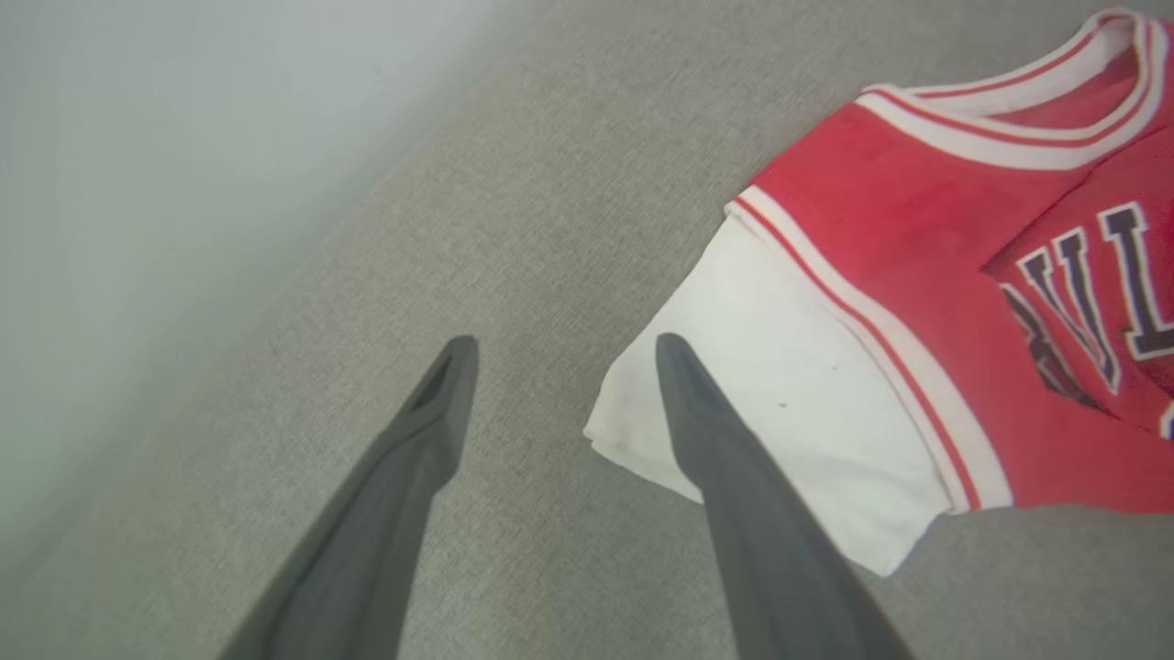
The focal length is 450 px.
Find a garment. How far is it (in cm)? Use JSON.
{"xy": [919, 308], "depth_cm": 17.9}
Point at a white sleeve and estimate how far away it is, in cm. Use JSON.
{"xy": [792, 368], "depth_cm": 19.4}
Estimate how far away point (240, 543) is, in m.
0.21
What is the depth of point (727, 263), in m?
0.21
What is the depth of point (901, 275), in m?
0.19
